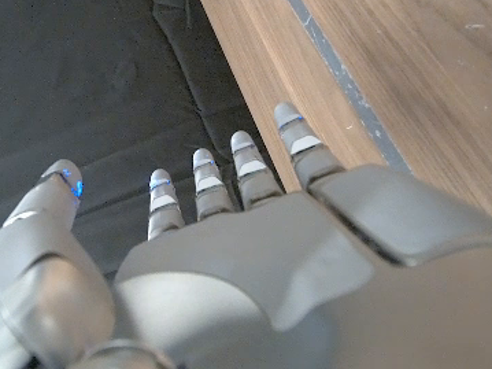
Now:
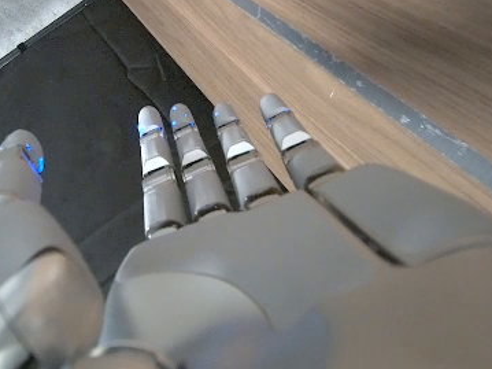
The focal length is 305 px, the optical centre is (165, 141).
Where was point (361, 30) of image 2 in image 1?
[398, 94]
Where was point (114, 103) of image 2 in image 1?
[133, 38]
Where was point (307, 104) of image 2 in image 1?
[323, 122]
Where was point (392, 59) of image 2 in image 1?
[415, 132]
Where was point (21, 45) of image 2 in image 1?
out of view
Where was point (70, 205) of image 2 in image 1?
[74, 128]
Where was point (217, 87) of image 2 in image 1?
[241, 57]
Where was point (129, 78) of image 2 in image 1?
[154, 15]
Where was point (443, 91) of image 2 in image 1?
[446, 179]
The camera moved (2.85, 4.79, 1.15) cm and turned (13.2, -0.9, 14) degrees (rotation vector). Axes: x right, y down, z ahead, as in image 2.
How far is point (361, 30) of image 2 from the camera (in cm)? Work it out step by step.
In image 1: (398, 94)
Lens distortion: small, but non-square pixels can throw off triangulation
Depth by eye ≈ 20.4 cm
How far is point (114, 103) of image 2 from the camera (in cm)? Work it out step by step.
In image 1: (133, 38)
Lens distortion: small, but non-square pixels can throw off triangulation
Depth by eye ≈ 72.6 cm
